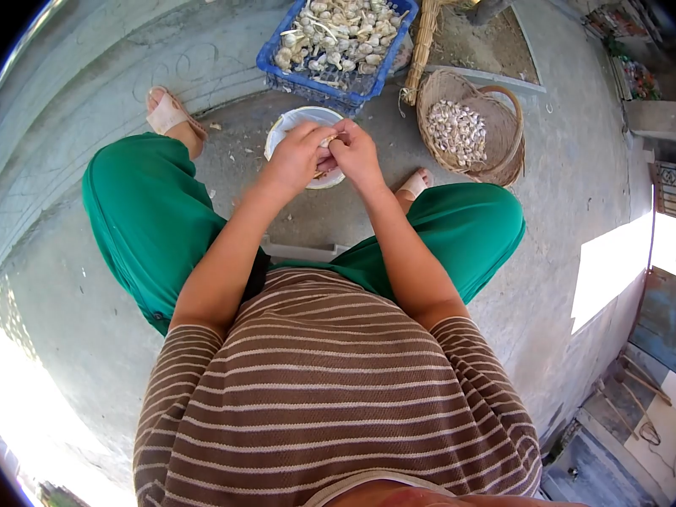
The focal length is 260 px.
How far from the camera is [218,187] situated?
0.74 meters

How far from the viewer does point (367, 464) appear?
0.15m

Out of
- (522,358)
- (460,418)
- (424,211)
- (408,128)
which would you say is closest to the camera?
(460,418)

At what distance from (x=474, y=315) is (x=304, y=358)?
103.7cm

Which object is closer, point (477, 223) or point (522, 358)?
point (477, 223)

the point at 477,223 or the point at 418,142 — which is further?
the point at 418,142

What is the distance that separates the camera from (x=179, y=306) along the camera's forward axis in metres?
0.30

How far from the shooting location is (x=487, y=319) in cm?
104.0

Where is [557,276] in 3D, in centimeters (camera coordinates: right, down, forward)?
(126.4, 11.9, 111.1)

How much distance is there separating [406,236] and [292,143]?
0.683 ft

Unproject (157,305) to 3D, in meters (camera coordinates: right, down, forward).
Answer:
(-0.264, 0.072, 0.309)

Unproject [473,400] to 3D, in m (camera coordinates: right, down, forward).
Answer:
(0.130, 0.141, 0.198)

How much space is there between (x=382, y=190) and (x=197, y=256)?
0.28 m

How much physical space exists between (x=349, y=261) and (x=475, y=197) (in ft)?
0.81

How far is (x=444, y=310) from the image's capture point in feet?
1.20

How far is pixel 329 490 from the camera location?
0.415 ft

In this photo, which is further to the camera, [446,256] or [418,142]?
[418,142]

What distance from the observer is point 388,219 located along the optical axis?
37.0 cm

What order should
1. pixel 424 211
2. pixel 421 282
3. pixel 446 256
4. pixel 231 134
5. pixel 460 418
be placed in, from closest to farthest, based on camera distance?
pixel 460 418, pixel 421 282, pixel 446 256, pixel 424 211, pixel 231 134

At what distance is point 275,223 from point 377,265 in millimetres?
440

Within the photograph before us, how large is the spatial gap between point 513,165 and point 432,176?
32.3 centimetres

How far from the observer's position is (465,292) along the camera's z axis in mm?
417

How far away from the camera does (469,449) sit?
0.503 feet
